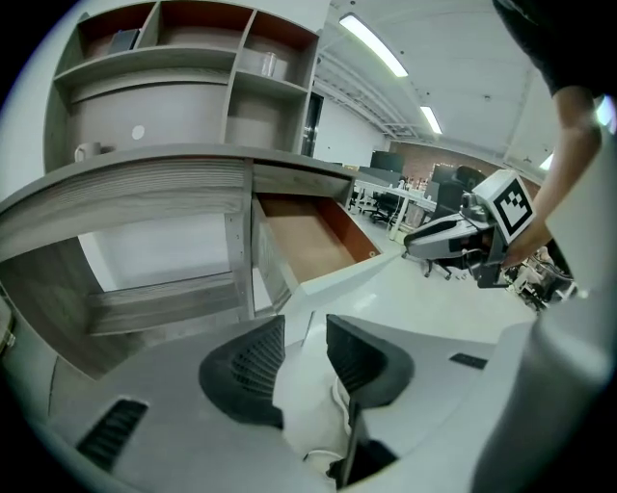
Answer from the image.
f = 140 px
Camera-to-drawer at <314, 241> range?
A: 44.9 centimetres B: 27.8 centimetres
B

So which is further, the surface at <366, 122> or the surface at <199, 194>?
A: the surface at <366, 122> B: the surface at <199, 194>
A

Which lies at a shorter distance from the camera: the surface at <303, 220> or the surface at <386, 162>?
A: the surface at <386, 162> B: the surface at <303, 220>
B

